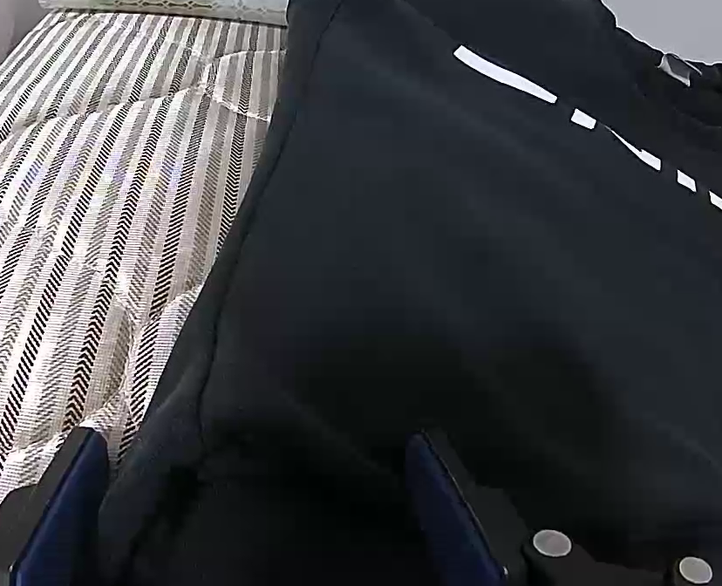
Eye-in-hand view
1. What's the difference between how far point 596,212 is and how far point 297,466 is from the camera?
87 millimeters
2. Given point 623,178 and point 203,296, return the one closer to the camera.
Point 203,296
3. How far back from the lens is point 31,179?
154 millimeters
